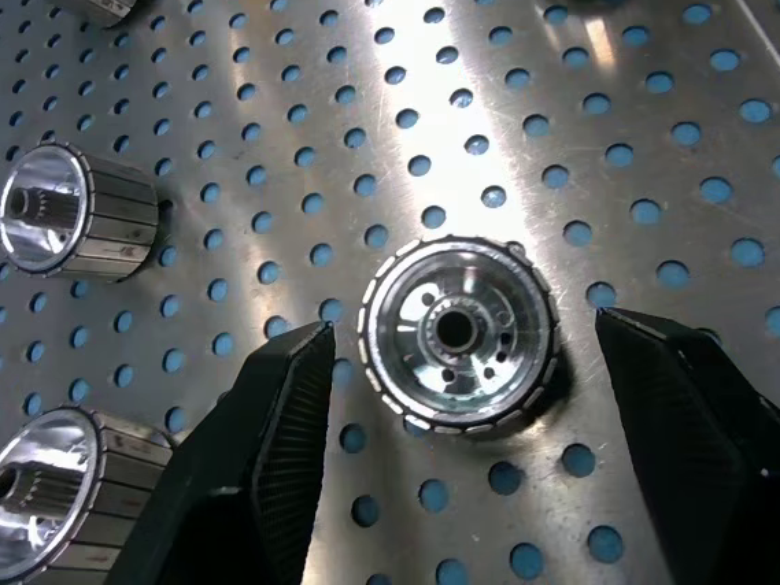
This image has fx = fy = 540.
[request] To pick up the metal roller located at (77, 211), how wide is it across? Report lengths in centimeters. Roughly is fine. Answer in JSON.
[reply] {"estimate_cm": 5}
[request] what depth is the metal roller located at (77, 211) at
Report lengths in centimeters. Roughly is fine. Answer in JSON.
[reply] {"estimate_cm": 15}
